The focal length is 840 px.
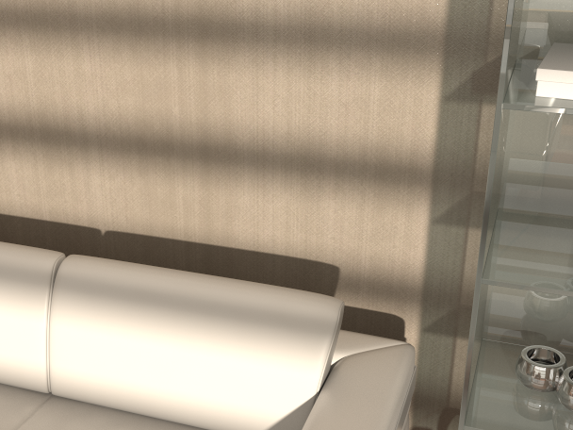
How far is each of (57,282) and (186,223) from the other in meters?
0.47

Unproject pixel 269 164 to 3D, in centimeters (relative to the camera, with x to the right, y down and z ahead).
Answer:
(-5, -14, 225)

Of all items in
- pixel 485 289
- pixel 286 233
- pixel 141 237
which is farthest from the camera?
pixel 141 237

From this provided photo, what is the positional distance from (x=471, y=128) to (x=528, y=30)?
0.42m

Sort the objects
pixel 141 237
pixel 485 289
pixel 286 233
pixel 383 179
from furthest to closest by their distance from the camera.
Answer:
pixel 141 237
pixel 286 233
pixel 383 179
pixel 485 289

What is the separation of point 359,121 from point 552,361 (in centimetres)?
75

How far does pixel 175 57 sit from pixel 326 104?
426 mm

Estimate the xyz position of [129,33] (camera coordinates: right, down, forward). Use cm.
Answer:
(-42, -49, 223)

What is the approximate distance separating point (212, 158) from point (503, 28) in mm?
826

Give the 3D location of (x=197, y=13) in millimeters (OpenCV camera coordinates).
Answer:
(-230, -518, 2156)

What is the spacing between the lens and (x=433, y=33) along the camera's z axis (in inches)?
78.7

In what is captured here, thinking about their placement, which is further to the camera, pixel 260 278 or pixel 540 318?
pixel 260 278

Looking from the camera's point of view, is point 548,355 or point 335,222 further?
point 335,222

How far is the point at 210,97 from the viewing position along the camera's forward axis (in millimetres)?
2231

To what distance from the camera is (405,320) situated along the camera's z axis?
2.30 m

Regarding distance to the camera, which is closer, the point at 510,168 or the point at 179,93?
the point at 510,168

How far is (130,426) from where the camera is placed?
6.58ft

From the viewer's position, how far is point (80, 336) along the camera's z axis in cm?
204

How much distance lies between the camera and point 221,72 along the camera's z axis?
2194 mm

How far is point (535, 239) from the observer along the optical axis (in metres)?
1.67

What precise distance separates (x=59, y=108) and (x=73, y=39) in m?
0.21

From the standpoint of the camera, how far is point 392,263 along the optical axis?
2.25 metres

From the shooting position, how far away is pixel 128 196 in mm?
2427
